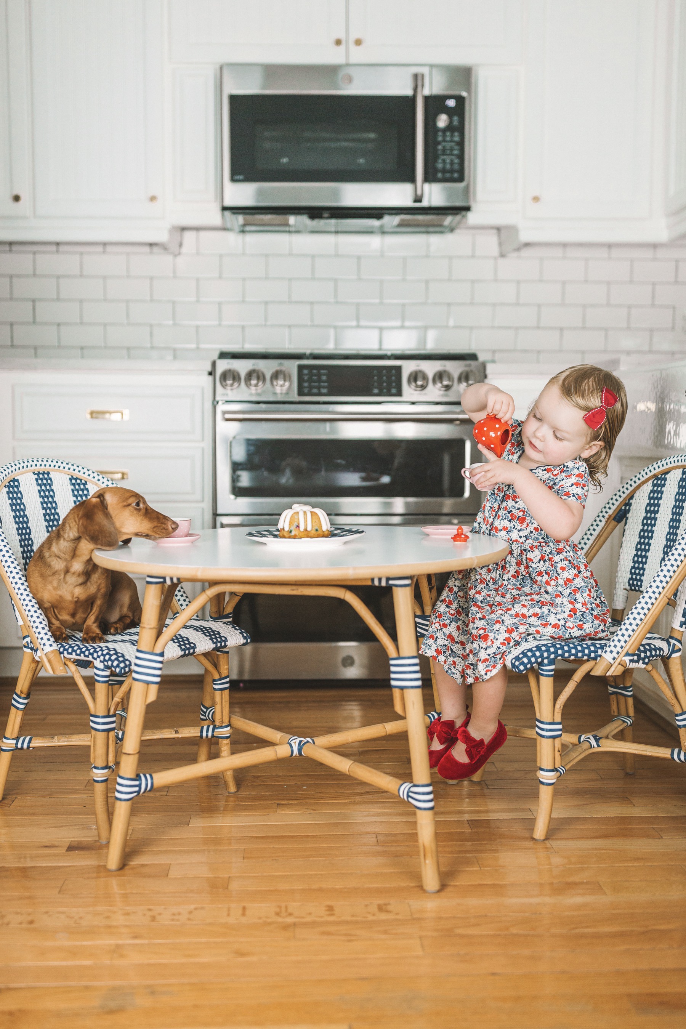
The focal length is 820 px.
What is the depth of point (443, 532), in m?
1.836
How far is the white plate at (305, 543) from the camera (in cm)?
161.4
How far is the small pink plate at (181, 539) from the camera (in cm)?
172.9
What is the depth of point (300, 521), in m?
1.673
